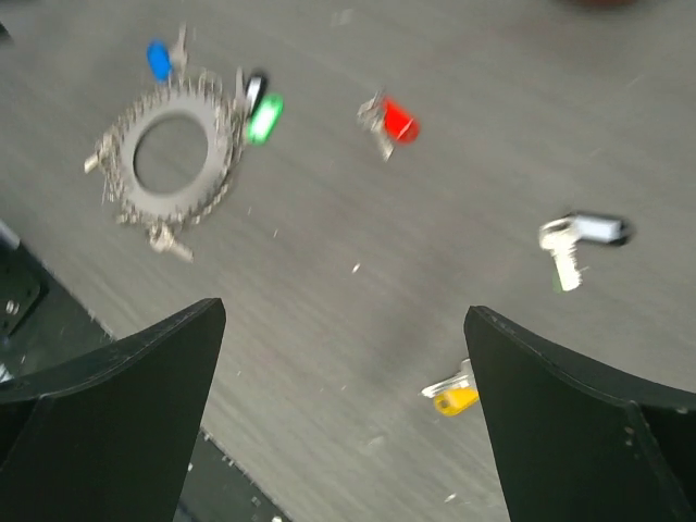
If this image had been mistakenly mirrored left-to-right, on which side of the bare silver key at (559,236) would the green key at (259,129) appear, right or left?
Right.
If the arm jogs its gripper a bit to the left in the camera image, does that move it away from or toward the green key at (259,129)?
Toward.
